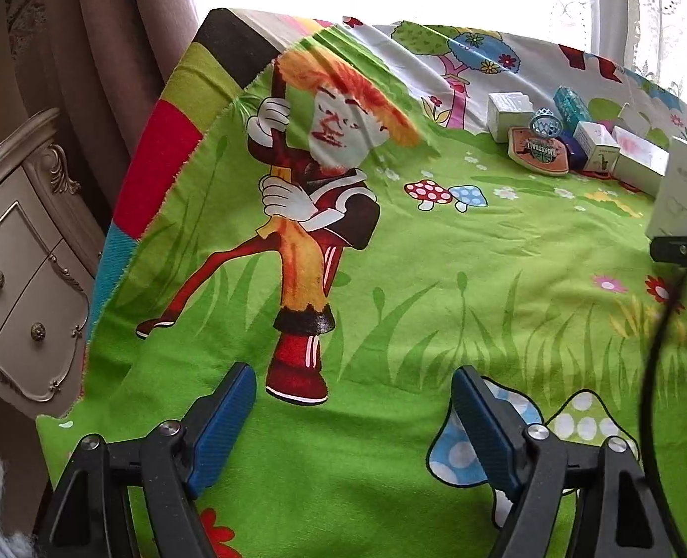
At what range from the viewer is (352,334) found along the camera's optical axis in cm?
14.2

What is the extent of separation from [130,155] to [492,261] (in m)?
0.458

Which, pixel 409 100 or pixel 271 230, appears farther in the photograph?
pixel 409 100

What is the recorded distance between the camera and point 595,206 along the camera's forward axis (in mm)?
196

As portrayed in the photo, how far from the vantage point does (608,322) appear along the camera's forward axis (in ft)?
0.399

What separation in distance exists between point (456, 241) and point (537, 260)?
5.4 cm

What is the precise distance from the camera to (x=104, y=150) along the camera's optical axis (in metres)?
0.316

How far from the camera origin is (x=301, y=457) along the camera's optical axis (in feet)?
0.318

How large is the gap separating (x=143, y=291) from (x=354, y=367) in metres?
0.111

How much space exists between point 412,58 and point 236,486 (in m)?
0.408

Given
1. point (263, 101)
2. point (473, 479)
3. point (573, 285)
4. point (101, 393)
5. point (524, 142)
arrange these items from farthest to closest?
point (524, 142)
point (263, 101)
point (573, 285)
point (101, 393)
point (473, 479)

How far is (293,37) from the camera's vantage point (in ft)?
0.606

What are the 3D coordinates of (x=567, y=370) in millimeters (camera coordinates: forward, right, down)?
(111, 104, 43)

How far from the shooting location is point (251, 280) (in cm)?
13.9

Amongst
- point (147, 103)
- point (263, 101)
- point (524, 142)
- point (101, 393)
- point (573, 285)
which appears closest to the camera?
point (101, 393)

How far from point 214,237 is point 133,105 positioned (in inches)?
12.11

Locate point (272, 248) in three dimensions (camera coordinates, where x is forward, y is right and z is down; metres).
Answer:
(0.162, -0.038, -0.016)

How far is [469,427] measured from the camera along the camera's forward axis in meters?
0.091

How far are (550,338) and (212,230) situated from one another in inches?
7.49

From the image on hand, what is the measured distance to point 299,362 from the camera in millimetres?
125

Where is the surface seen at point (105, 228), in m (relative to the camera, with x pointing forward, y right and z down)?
(0.406, -0.408, -0.088)

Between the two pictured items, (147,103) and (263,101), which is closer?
(263,101)

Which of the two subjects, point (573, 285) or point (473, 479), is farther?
point (573, 285)
